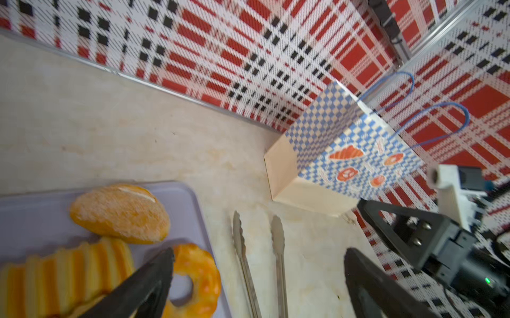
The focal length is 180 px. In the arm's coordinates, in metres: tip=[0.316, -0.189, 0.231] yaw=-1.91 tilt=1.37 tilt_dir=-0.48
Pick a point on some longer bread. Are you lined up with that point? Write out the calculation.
Longer bread: at (121, 211)
Spot straight below the gripper: below the image
Error right in the image ≈ -0.087 m
Error up in the image ≈ 0.089 m
Image right, in the arm's axes = (cos(yaw), sin(yaw)) = (cos(-1.91), sin(-1.91)) = (-0.333, -0.943)
Image up, in the arm's axes = (-sin(yaw), cos(yaw)) = (0.943, -0.333)
Move = error right × image right + error up × image up = -0.087 × (-0.333, -0.943) + 0.089 × (0.943, -0.333) = (0.113, 0.052) m
Target = tip + move = (0.316, -0.189) + (0.113, 0.052) = (0.429, -0.137) m
Distance to move = √(0.113² + 0.052²) = 0.124 m
Lined up (within 0.02 m)? 0.124 ≥ 0.02, so no
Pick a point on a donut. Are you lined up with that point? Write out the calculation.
Donut: at (194, 264)
Spot straight below the gripper: below the image
Error right in the image ≈ 0.023 m
Error up in the image ≈ 0.063 m
Image right, in the arm's axes = (cos(yaw), sin(yaw)) = (cos(-1.91), sin(-1.91)) = (-0.333, -0.943)
Image up, in the arm's axes = (-sin(yaw), cos(yaw)) = (0.943, -0.333)
Move = error right × image right + error up × image up = 0.023 × (-0.333, -0.943) + 0.063 × (0.943, -0.333) = (0.052, -0.043) m
Target = tip + move = (0.316, -0.189) + (0.052, -0.043) = (0.368, -0.232) m
Distance to move = √(0.052² + (-0.043)²) = 0.067 m
Lined up (within 0.02 m)? 0.067 ≥ 0.02, so no
